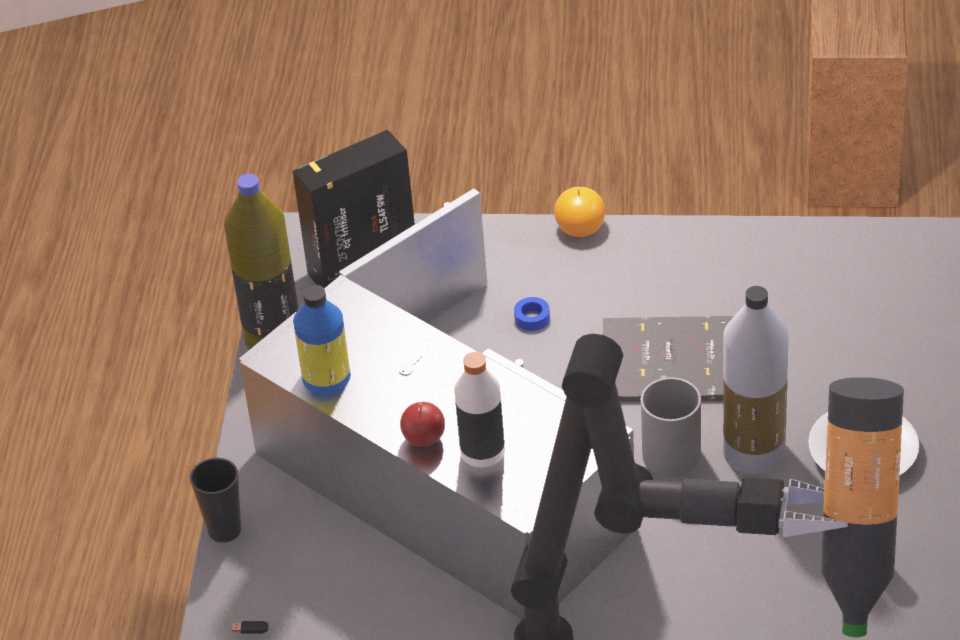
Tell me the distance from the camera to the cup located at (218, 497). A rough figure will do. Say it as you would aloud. Three hundred sixty-five centimetres.
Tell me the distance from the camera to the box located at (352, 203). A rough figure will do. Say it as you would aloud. Three hundred ninety-eight centimetres.
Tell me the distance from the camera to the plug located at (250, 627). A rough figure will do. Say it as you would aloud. Three hundred sixty centimetres.
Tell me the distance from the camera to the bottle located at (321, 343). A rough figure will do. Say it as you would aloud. Three hundred fifty-nine centimetres.
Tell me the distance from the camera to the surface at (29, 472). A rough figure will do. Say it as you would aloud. Four hundred ninety-nine centimetres.
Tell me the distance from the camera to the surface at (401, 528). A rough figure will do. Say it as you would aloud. Three hundred sixty-eight centimetres.
